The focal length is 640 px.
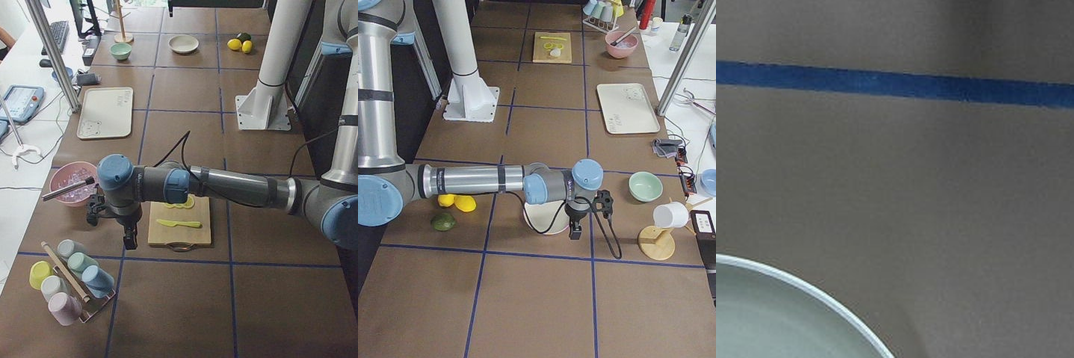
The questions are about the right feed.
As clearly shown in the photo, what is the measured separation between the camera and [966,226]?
27.4cm

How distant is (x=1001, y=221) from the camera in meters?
0.272

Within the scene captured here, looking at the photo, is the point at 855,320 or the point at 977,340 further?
the point at 977,340

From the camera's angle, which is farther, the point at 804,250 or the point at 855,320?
the point at 804,250

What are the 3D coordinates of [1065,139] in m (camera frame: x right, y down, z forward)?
(0.071, -0.017, 0.266)

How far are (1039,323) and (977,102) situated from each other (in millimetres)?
98

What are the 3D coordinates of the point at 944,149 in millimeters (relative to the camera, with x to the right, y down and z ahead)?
(21, -13, 271)

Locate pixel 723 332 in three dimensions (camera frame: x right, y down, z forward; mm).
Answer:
(-73, 66, 282)

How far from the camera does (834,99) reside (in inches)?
10.70

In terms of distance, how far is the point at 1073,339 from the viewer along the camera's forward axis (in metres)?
0.275

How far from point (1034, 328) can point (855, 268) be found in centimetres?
8.1

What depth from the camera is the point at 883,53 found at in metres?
0.268

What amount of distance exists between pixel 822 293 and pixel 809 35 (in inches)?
4.20

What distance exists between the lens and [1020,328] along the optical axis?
0.277 meters

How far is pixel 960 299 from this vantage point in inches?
10.92

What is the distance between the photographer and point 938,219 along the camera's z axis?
0.274 m

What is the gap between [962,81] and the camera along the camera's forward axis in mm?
267

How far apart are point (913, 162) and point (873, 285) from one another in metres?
0.056

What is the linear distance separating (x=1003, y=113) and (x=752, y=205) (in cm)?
11.5

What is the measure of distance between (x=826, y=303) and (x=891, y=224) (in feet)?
0.142
